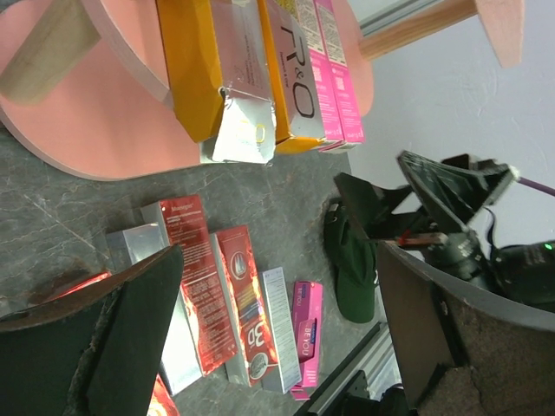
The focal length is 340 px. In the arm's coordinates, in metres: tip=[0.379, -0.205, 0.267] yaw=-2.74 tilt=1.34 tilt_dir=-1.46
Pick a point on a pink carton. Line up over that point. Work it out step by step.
Pink carton: pixel (309, 292)
Going straight down, the gripper lands at: (61, 288)
Offset right in the image ≈ 0.356 m
Offset up in the image ≈ 0.016 m
Image right, in the arm's axes = (cos(yaw), sin(yaw)) = (cos(-2.74), sin(-2.74)) = (-0.920, -0.391)
Image up, in the arm's axes = (-sin(yaw), cos(yaw)) = (0.391, -0.920)
Move = offset right × image right + offset up × image up = 0.356 × (-0.920, -0.391) + 0.016 × (0.391, -0.920) = (-0.321, -0.154) m
New position = tip + move = (0.379, -0.205) + (-0.321, -0.154) = (0.058, -0.359) m
Distance to move = √((-0.321)² + (-0.154)²) = 0.356 m
Lined up before moving (within 0.02 m)? 0.356 ≥ 0.02, so no
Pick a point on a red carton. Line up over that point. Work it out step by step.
Red carton: pixel (255, 360)
Going straight down, the gripper lands at: (61, 288)
Offset right in the image ≈ 0.222 m
Offset up in the image ≈ -0.075 m
Image right, in the arm's axes = (cos(yaw), sin(yaw)) = (cos(-2.74), sin(-2.74)) = (-0.920, -0.391)
Image up, in the arm's axes = (-sin(yaw), cos(yaw)) = (0.391, -0.920)
Move = offset right × image right + offset up × image up = 0.222 × (-0.920, -0.391) + (-0.075) × (0.391, -0.920) = (-0.234, -0.018) m
New position = tip + move = (0.379, -0.205) + (-0.234, -0.018) = (0.145, -0.223) m
Distance to move = √((-0.234)² + (-0.018)²) = 0.235 m
Lined up before moving (within 0.02 m)? 0.235 ≥ 0.02, so no
